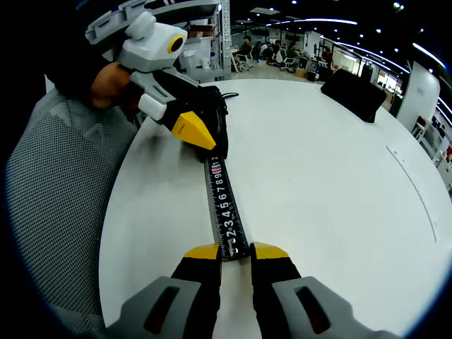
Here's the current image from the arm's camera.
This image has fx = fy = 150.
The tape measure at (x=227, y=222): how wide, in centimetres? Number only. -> 2.4
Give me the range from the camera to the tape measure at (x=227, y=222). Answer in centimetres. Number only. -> 12.9
